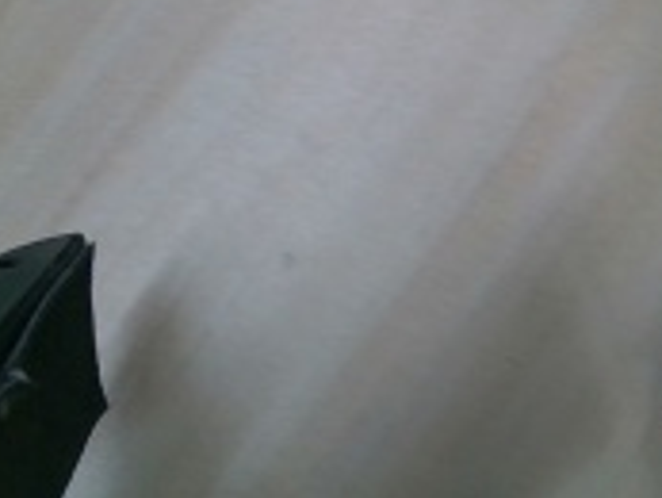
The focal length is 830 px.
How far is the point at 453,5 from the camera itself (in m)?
0.128

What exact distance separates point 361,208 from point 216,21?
3.7 cm

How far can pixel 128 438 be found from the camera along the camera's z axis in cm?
11.7

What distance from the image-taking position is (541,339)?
0.394 ft

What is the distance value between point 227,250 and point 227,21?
0.036 meters

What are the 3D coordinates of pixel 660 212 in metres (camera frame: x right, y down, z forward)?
(0.048, -0.005, 0.123)

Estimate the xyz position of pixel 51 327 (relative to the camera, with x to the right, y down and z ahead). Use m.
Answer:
(-0.028, 0.008, 0.082)

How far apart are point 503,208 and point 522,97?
0.058 ft

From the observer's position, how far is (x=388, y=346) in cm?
12.0

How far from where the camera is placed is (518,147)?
0.409 ft

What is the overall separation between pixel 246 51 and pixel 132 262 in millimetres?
37

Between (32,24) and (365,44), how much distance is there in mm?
52

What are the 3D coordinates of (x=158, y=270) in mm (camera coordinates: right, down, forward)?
(-25, 3, 121)

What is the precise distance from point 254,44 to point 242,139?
0.050ft

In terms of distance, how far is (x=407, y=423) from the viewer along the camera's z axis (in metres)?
0.118

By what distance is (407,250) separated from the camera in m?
0.122

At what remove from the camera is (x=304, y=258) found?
0.399 ft

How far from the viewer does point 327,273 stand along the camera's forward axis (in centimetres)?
12.1
